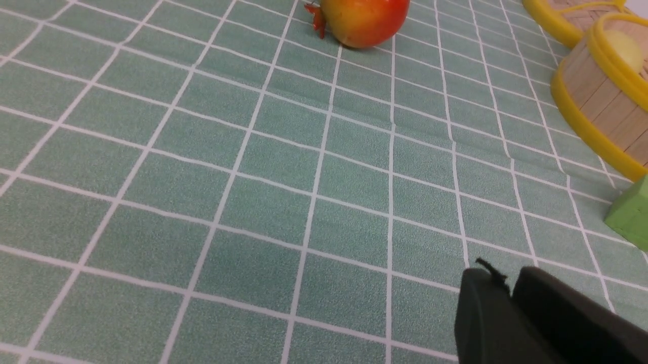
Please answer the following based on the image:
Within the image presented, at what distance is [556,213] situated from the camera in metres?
0.335

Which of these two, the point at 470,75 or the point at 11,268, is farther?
the point at 470,75

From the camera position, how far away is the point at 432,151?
0.337m

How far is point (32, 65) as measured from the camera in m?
0.273

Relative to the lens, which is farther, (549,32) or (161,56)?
(549,32)

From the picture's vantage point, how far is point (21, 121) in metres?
0.243

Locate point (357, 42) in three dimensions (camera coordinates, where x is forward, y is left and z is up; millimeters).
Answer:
(383, -25, 122)

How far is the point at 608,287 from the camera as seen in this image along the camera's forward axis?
298 millimetres

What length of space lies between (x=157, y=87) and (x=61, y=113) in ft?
0.194

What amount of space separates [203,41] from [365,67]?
13.3 centimetres

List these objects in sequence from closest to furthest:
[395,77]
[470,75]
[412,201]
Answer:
[412,201] < [395,77] < [470,75]

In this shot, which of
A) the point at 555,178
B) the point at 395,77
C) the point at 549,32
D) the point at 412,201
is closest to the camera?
the point at 412,201

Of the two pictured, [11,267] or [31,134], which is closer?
[11,267]

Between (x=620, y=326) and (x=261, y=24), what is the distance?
1.173ft

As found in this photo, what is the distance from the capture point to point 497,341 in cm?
7.9

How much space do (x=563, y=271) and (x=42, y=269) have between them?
11.41 inches

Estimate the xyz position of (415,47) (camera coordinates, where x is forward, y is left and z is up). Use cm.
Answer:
(44.3, -8.6, 13.6)

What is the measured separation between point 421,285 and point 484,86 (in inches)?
10.05

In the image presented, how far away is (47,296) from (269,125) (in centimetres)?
16.1

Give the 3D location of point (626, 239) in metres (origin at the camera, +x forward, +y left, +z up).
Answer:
(0.338, -0.220, -0.038)

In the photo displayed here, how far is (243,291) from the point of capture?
0.217 meters

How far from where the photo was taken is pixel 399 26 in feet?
1.243

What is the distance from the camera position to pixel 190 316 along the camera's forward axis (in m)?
0.201
